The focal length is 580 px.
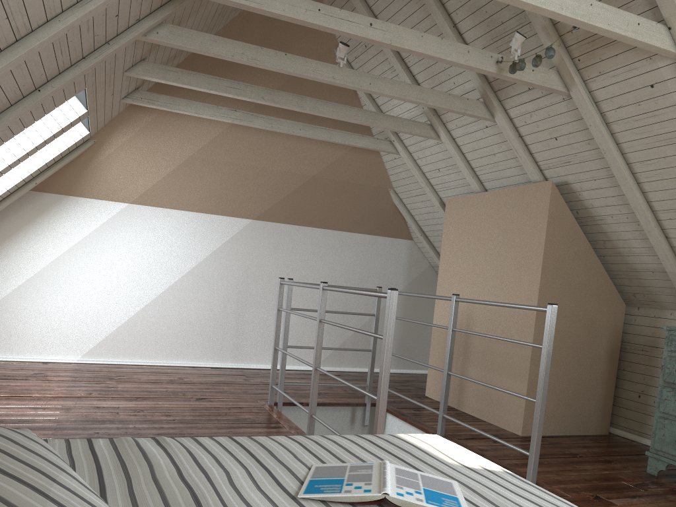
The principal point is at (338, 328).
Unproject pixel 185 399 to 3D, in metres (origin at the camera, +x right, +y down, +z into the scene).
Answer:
(-0.97, 0.45, 3.70)

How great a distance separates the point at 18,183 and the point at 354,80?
2440 mm

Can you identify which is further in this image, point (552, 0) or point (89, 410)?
point (89, 410)

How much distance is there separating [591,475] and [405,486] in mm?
2206

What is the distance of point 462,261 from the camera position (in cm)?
422

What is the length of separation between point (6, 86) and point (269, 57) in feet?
4.03

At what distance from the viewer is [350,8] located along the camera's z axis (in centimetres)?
379

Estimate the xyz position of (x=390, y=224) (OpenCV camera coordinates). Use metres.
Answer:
(0.49, -0.98, 5.41)

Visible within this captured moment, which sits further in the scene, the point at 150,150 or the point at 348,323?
the point at 348,323

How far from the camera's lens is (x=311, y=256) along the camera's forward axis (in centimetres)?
525

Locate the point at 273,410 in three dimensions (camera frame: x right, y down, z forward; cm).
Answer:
(-40, 51, 361)

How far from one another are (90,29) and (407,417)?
8.86ft

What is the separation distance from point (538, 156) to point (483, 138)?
42 centimetres

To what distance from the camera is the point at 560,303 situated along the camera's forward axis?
3.54 meters

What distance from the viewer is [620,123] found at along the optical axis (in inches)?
112

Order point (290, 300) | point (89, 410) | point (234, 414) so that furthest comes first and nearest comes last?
point (290, 300) → point (234, 414) → point (89, 410)

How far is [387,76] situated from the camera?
4.02 meters

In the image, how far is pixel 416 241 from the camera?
5582 mm

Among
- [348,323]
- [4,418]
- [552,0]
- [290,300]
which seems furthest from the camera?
[348,323]

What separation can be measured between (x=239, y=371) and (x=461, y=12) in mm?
3112

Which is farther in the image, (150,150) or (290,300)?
(150,150)

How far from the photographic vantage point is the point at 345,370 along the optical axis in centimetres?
547

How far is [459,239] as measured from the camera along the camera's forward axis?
4280 millimetres
